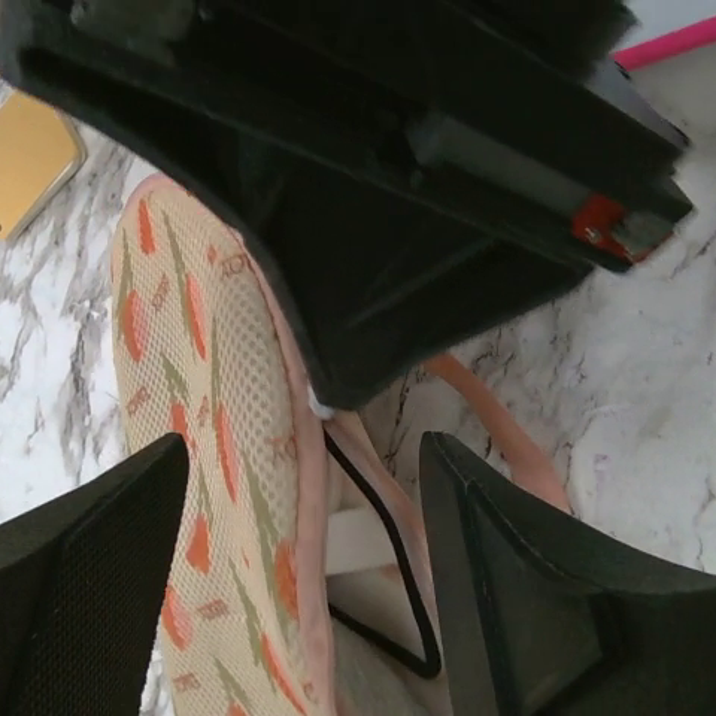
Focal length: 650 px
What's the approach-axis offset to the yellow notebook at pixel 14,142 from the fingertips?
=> 27.7 cm
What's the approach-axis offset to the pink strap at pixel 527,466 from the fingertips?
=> 5.0 cm
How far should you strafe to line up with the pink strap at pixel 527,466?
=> 8.3 cm to the right
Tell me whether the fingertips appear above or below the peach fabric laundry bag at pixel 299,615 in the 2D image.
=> Above
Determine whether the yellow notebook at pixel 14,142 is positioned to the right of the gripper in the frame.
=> Nope
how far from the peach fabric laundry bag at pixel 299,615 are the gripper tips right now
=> 5.2 cm
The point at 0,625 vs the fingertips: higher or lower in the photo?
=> Lower
